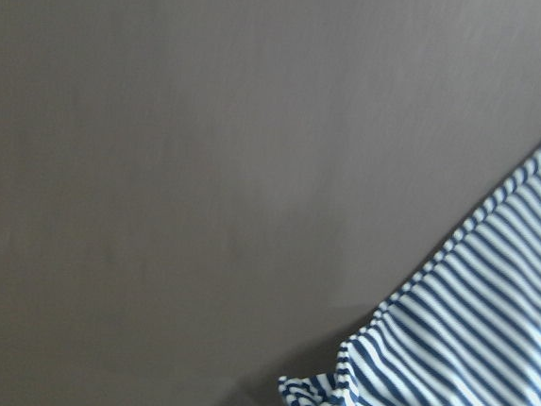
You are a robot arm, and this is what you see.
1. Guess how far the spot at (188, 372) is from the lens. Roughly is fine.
0.16 metres.
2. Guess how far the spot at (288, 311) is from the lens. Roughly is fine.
0.17 metres.
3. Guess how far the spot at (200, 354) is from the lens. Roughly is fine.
0.17 metres.
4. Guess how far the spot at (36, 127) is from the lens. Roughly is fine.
0.15 metres.
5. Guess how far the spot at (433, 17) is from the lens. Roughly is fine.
0.18 metres.
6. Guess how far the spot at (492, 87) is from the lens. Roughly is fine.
0.18 metres.
